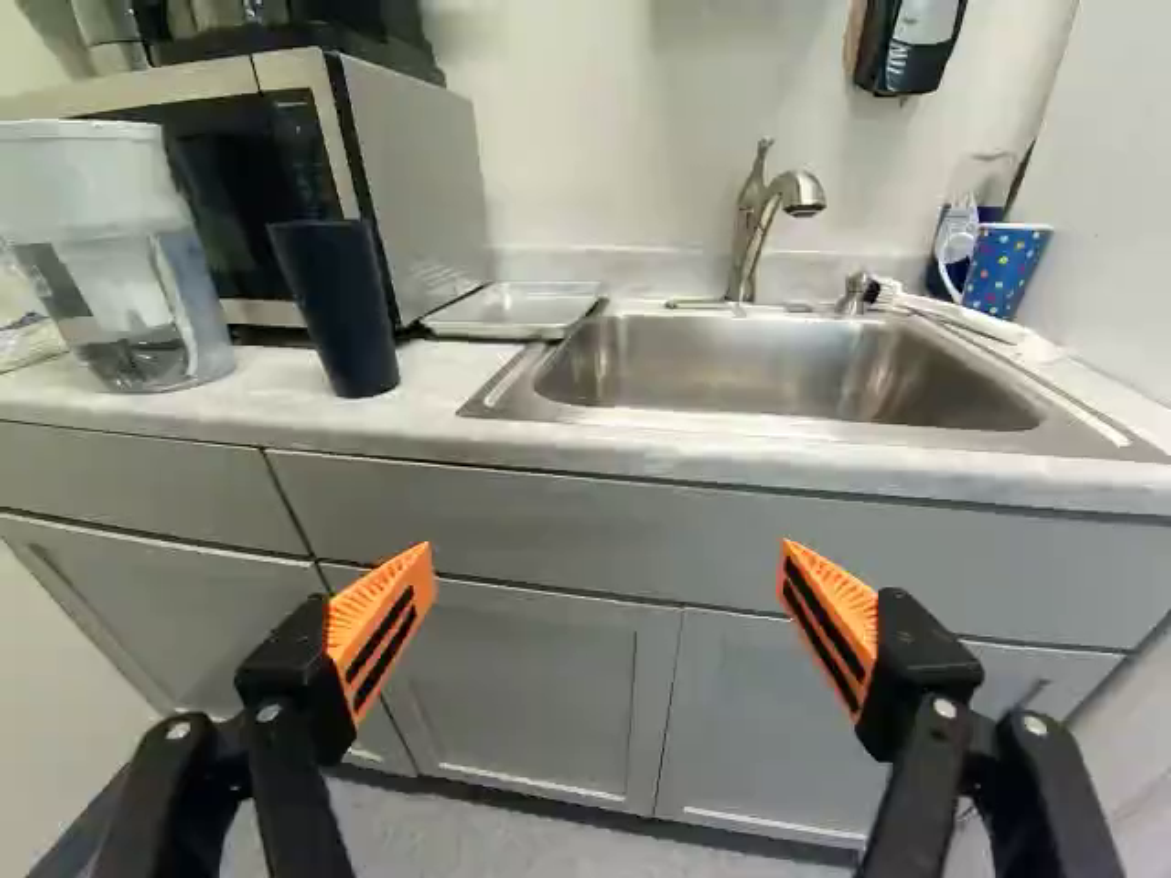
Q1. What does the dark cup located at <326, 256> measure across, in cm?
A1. roughly 7.8 cm

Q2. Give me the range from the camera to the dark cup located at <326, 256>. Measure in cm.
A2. roughly 38.9 cm

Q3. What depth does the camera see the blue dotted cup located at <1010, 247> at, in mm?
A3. roughly 606 mm

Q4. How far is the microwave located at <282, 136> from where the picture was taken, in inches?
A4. roughly 18.1 in

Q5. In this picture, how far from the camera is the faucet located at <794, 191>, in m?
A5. roughly 0.536 m

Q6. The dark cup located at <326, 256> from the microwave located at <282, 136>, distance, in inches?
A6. roughly 8.1 in

